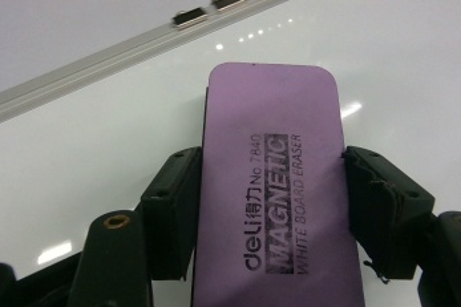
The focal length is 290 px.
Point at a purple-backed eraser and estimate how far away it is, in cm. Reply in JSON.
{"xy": [278, 261], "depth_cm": 7.7}
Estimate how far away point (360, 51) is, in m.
0.153
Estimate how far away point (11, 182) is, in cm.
13.1
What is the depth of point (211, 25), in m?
0.159
